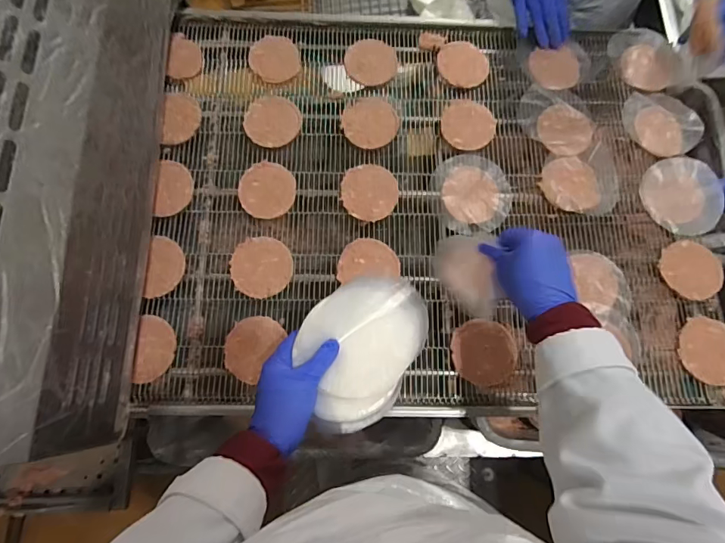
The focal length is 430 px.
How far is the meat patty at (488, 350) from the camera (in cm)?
57.4
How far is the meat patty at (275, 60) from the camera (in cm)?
69.4
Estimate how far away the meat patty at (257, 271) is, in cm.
60.4
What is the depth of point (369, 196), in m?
0.636
